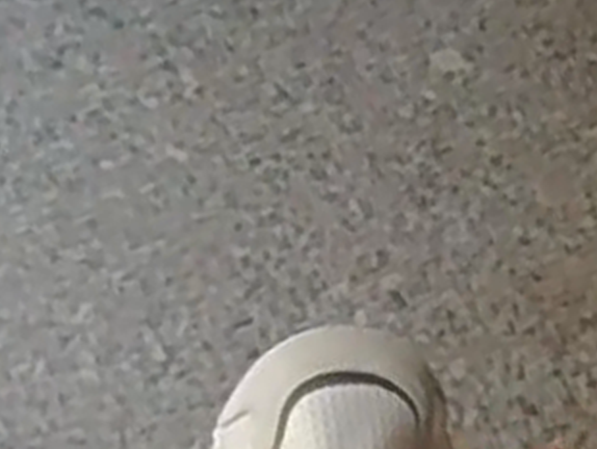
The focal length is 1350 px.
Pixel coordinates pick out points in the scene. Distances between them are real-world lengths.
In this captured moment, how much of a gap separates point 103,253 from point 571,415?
0.397 meters

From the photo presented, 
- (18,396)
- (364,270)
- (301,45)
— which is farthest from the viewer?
(301,45)

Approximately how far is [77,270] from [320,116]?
0.896ft

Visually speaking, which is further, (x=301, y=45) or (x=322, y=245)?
(x=301, y=45)

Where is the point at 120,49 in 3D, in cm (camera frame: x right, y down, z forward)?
(-16.6, -16.4, 127.2)

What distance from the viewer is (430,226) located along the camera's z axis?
1.148m

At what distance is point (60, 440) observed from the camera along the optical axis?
992 mm

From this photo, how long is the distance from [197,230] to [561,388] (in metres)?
0.325

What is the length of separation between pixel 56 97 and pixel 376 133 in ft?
0.946

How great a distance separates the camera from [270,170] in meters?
1.182

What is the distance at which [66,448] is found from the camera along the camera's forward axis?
988mm

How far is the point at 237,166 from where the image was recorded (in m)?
1.181

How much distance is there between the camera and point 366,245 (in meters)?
1.133

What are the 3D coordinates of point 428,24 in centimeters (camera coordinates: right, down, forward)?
(13.0, -20.0, 133.5)

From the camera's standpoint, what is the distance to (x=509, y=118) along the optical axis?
1.261m

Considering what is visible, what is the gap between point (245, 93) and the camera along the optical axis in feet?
4.075

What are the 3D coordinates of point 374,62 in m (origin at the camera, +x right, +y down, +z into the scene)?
(0.073, -0.155, 1.289)

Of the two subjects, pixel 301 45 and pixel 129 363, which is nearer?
pixel 129 363

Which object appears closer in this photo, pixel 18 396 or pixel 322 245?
pixel 18 396

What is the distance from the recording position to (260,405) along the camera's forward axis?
501 millimetres

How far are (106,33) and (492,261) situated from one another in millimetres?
431

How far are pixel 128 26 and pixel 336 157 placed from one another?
0.835ft

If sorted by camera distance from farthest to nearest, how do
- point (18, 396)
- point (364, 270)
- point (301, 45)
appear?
point (301, 45) → point (364, 270) → point (18, 396)
